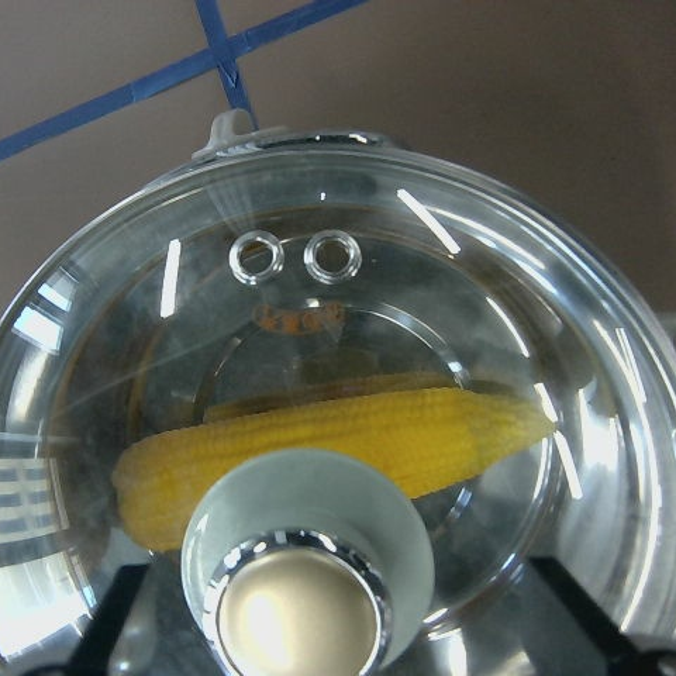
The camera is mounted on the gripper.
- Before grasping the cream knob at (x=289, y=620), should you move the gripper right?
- no
